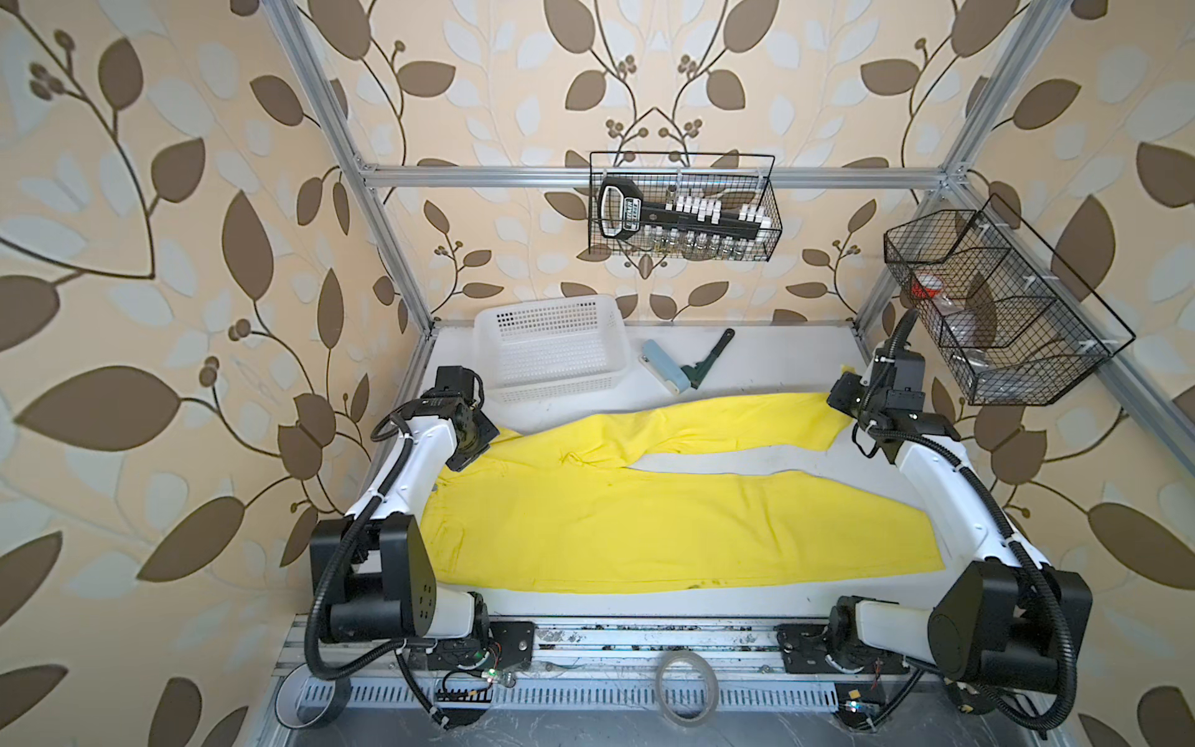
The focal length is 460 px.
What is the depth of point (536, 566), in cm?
83.6
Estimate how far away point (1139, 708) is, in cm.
60.7
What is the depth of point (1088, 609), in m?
0.40
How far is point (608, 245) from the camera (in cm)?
111.3
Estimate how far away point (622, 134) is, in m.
0.89
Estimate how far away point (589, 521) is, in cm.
90.1
